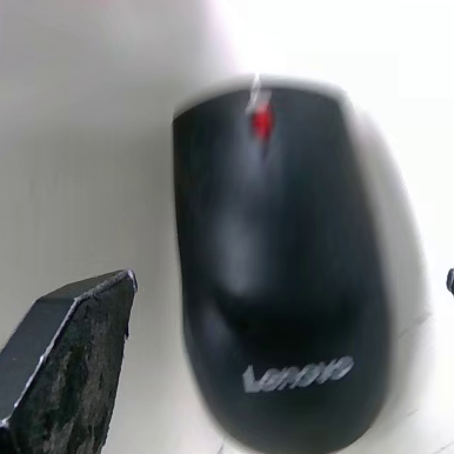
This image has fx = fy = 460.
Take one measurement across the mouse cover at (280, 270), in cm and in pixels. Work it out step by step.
Actual size: about 6.0 cm
Endpoints: (181, 279), (385, 261)
Size in pixels = sqrt((385 - 181)^2 + (279 - 261)^2) = 205 px
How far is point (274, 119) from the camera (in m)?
0.136
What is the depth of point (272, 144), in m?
0.133
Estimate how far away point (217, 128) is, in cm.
14.0
